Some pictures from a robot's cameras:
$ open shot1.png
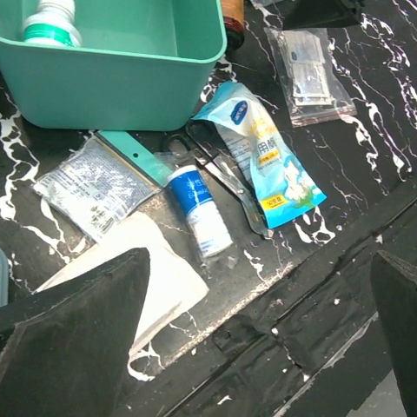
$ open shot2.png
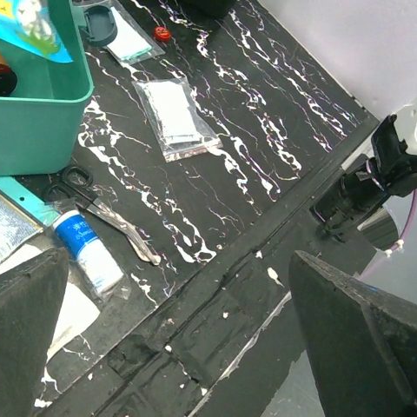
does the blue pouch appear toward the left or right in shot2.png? left
